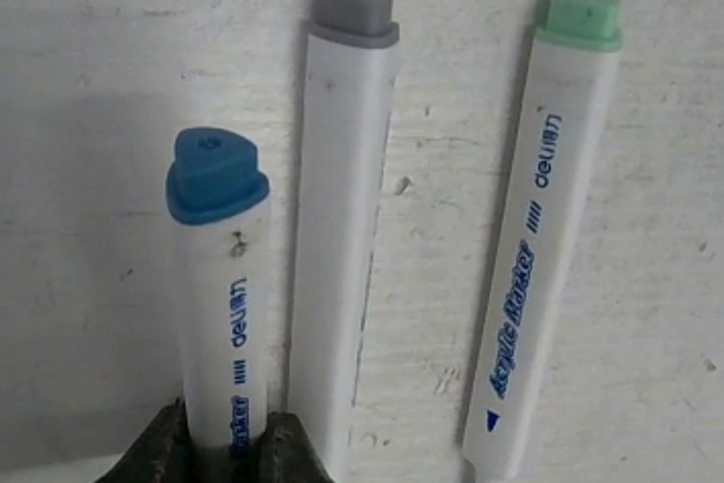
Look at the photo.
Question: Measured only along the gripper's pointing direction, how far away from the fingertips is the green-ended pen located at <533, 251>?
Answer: About 1.7 cm

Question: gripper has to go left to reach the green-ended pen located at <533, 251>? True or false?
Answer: False

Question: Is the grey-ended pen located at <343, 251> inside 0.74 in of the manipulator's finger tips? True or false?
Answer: False

